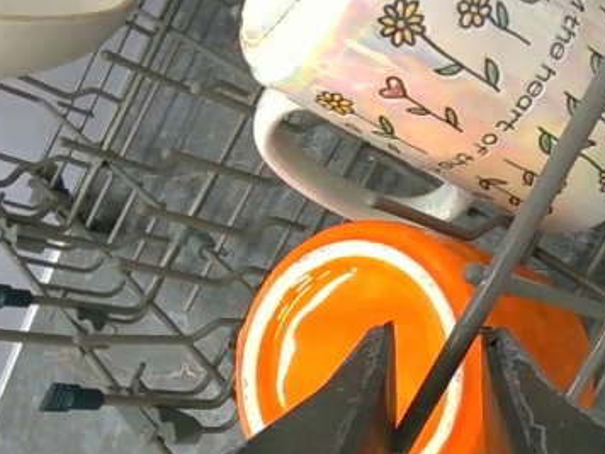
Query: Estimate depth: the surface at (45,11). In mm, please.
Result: 285
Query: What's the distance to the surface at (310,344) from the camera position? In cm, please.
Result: 20.6
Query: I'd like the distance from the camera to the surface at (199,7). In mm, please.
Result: 508
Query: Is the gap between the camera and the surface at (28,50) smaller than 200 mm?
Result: No.
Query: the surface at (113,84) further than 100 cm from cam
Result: No.
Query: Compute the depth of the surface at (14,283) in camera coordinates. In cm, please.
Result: 61.5
